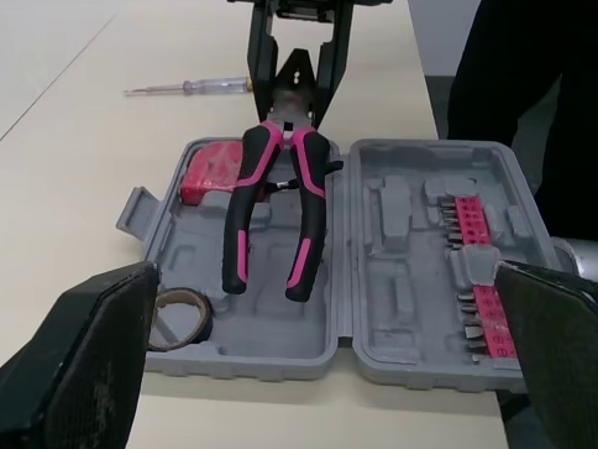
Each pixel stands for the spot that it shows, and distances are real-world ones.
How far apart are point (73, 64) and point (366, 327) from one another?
18.14 inches

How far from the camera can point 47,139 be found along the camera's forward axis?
425 mm

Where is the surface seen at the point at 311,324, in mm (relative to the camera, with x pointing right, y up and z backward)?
(7, -55, -269)

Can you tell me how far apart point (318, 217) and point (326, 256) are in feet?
0.181

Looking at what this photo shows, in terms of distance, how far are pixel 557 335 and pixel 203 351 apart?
0.649 ft

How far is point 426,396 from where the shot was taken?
0.245 meters

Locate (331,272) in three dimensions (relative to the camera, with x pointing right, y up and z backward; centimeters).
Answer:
(1.9, -2.8, -28.8)

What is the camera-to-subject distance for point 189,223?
1.085 ft

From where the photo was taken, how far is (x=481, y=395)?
0.246 metres

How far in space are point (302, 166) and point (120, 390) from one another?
0.643ft

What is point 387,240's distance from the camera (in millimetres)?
307

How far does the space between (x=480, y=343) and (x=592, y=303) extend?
19.5 cm

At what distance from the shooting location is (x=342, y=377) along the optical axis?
25.2 cm

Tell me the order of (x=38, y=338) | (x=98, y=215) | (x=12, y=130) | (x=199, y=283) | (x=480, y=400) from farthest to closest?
1. (x=12, y=130)
2. (x=98, y=215)
3. (x=199, y=283)
4. (x=480, y=400)
5. (x=38, y=338)

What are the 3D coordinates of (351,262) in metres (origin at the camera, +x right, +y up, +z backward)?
(0.031, -0.022, -0.287)

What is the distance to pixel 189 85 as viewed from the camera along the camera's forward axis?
1.575 feet

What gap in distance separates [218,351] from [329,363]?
0.188 ft

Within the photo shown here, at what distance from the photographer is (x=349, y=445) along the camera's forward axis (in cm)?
22.7

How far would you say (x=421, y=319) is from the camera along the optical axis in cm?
27.2

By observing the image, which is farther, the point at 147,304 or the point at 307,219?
the point at 307,219

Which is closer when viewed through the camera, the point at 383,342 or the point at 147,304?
the point at 147,304

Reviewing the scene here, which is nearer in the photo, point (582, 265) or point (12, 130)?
point (582, 265)

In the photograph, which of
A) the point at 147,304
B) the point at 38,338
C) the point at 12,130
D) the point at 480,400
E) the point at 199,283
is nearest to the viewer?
the point at 38,338
